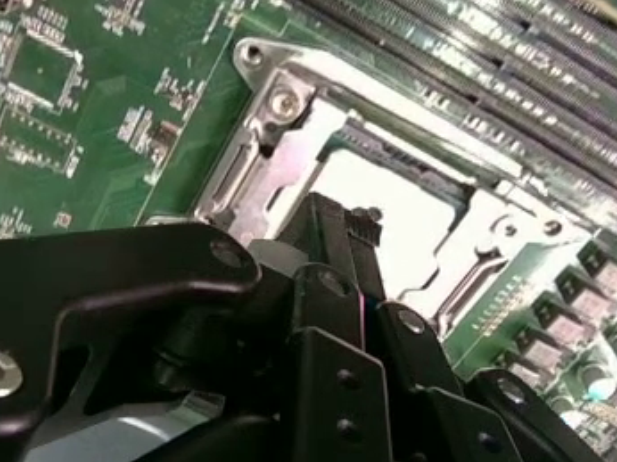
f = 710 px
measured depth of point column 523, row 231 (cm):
19.4
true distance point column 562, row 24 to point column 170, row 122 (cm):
9.9
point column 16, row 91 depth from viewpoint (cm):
18.2
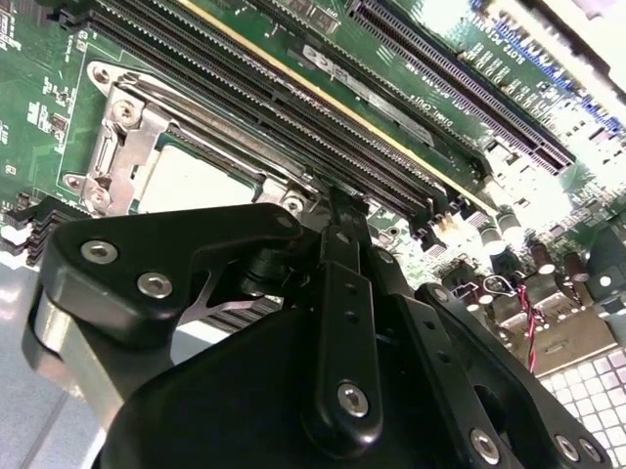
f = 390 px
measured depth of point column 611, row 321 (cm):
15.3
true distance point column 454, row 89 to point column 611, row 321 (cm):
11.7
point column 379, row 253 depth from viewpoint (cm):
12.5
